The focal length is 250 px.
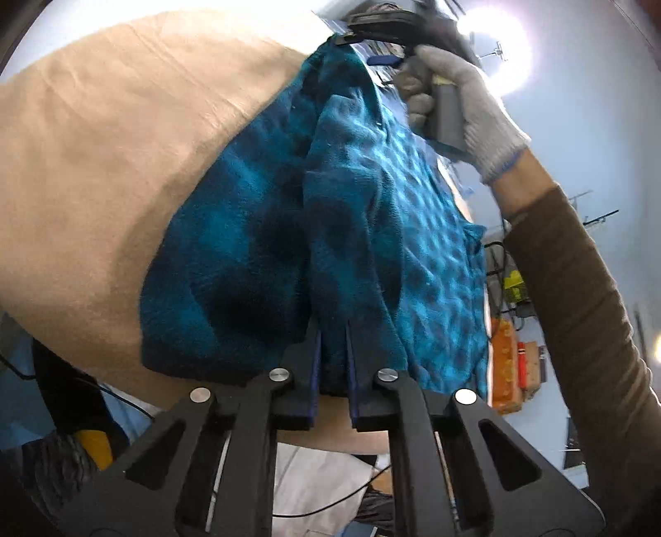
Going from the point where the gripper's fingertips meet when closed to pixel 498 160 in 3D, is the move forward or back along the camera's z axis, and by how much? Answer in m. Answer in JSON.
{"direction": "forward", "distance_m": 0.033}

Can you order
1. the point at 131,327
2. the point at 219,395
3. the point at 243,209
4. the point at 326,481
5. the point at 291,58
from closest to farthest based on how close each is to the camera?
the point at 219,395 → the point at 131,327 → the point at 243,209 → the point at 291,58 → the point at 326,481

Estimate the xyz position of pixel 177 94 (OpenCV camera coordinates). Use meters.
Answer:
(-0.107, -0.121, 0.125)

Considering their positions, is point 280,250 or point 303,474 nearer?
point 280,250

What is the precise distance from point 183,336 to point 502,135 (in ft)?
0.81

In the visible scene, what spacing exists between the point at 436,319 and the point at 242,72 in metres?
0.34

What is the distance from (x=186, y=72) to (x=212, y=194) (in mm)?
125

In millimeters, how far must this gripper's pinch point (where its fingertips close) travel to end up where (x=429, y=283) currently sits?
198

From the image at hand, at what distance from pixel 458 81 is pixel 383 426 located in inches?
9.20

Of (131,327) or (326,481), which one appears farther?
(326,481)

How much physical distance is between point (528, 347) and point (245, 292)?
2660 mm

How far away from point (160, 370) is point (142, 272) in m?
0.05

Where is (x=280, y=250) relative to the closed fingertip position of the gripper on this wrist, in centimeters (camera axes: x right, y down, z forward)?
(-2.6, -4.3, 0.6)

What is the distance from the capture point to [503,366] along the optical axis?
1588 mm

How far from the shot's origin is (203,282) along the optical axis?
0.10 m

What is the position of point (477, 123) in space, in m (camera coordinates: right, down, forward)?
(0.115, -0.111, 0.151)

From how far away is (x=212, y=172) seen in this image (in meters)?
0.12

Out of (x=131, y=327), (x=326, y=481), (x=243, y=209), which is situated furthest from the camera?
(x=326, y=481)

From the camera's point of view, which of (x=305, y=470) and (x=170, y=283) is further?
(x=305, y=470)

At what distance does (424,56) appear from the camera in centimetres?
16.2

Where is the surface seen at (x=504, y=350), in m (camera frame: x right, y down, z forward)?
(1.441, 0.691, 1.653)

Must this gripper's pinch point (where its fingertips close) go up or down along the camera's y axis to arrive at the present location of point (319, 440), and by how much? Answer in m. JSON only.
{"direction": "down", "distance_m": 0.087}

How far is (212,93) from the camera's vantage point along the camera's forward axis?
0.15 m

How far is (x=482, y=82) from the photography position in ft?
0.46

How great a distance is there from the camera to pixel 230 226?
0.395 feet

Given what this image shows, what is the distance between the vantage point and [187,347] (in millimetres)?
92

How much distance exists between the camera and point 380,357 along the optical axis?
0.296 feet
